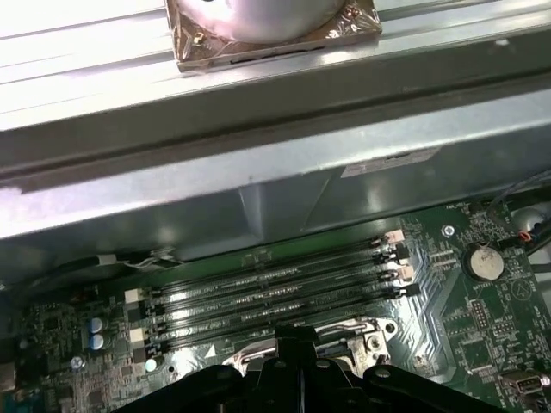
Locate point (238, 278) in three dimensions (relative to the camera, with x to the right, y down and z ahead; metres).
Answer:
(-0.022, 0.040, 0.203)

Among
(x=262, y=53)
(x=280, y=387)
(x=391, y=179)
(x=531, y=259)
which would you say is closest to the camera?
(x=280, y=387)

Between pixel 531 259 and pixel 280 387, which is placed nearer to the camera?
pixel 280 387

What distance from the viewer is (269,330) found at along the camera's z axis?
7.74 inches

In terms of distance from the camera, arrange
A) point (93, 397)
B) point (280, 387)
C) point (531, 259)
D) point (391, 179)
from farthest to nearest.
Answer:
point (531, 259), point (93, 397), point (391, 179), point (280, 387)

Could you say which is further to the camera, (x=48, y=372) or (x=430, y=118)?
(x=48, y=372)

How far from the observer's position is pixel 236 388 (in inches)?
4.07

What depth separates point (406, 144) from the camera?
0.06 m

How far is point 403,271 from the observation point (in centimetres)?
19.5

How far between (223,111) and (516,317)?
0.22 m

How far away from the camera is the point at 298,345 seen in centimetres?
13.1

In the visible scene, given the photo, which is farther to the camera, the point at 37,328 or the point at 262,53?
the point at 262,53

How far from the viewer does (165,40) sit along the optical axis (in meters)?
0.27

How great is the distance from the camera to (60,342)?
19.4cm

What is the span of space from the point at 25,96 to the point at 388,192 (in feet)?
0.86

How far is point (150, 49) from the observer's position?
0.862 feet

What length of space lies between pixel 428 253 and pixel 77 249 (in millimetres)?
189

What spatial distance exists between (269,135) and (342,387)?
0.08 metres

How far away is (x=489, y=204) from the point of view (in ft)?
0.71

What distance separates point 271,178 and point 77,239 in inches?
3.86

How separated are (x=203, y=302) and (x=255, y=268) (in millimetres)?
36

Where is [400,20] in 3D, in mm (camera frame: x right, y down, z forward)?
(101, -154, 272)

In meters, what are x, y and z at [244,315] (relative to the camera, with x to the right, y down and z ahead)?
(-0.018, 0.061, 0.198)
